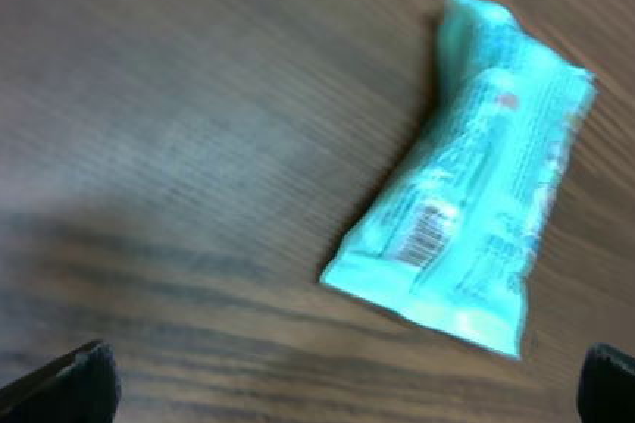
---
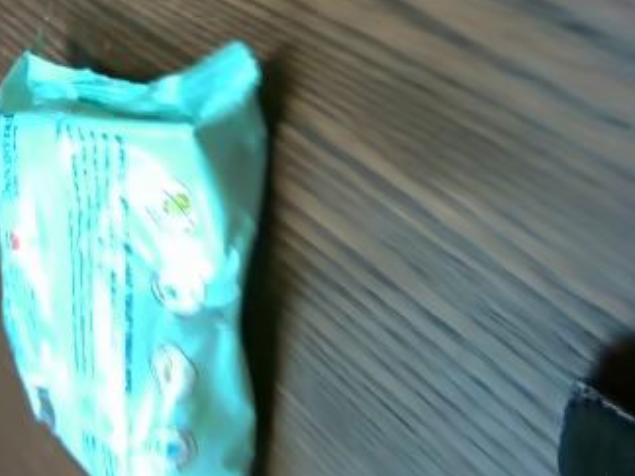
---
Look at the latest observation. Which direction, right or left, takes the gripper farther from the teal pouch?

right

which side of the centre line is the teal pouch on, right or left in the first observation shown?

right

